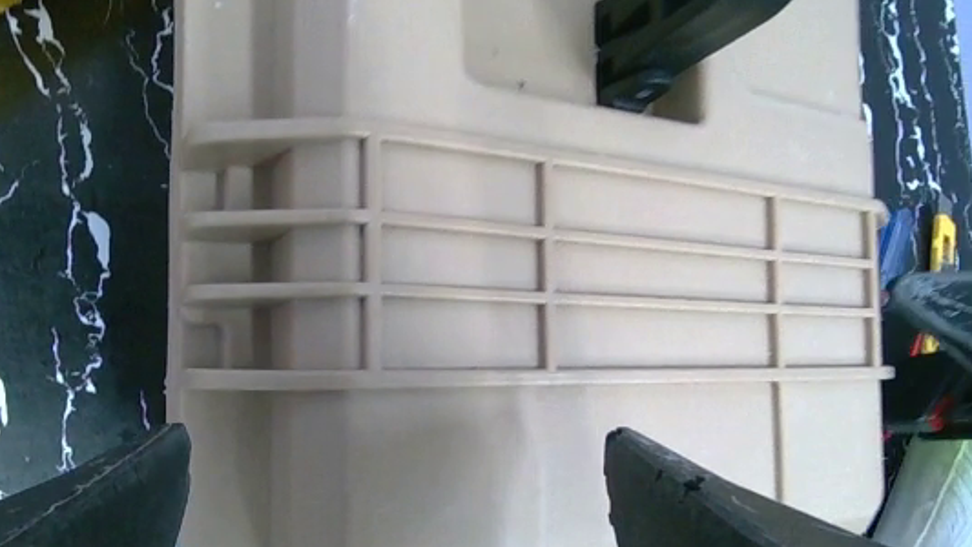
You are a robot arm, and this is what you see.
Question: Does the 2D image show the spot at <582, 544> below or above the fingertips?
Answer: below

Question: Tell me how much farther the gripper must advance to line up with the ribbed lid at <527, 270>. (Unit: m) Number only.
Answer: 0.046

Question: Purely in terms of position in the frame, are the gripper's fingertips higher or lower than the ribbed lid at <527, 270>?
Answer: lower

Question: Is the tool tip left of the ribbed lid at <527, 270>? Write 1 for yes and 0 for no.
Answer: 1

